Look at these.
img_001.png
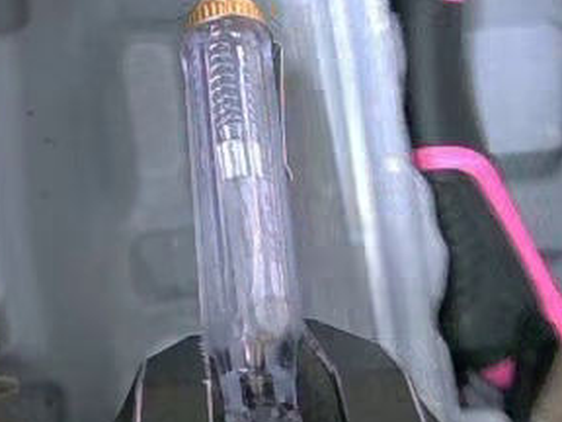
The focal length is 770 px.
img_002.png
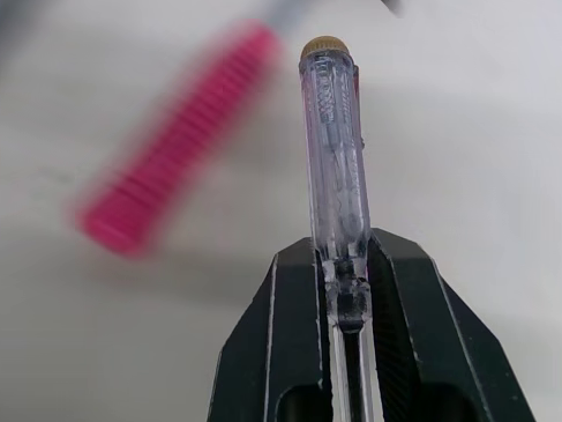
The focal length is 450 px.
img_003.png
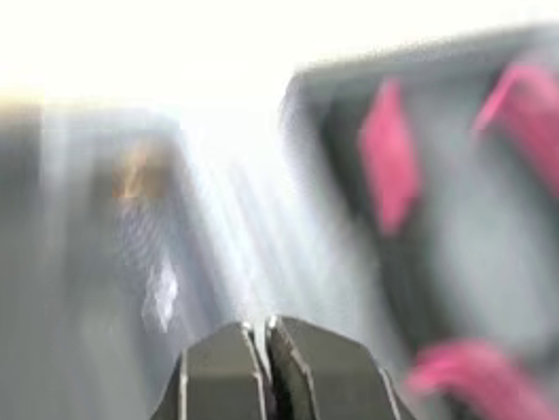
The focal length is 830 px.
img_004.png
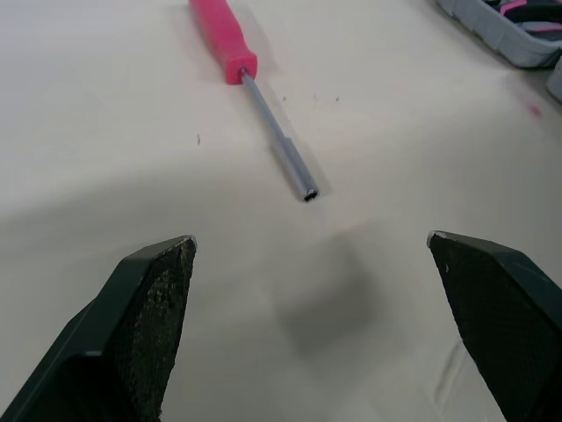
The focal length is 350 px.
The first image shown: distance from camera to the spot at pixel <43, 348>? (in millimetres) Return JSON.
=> {"answer_mm": 122}
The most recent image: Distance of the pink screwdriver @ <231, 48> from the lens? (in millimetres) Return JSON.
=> {"answer_mm": 170}
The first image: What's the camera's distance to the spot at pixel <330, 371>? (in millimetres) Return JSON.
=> {"answer_mm": 80}
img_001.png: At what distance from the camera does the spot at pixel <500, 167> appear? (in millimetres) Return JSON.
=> {"answer_mm": 150}
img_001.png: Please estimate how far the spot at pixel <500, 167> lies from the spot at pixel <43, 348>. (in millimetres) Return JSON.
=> {"answer_mm": 90}
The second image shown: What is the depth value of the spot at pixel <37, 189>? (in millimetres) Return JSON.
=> {"answer_mm": 152}
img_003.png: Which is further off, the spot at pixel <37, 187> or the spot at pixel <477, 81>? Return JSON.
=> {"answer": "spot at pixel <477, 81>"}
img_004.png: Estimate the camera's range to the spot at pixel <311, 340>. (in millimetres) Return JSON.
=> {"answer_mm": 110}
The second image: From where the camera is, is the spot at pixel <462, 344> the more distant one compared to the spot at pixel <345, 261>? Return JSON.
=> {"answer": false}
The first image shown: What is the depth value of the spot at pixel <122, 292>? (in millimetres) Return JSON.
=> {"answer_mm": 128}
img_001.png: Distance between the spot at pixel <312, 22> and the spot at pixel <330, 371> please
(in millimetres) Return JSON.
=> {"answer_mm": 78}
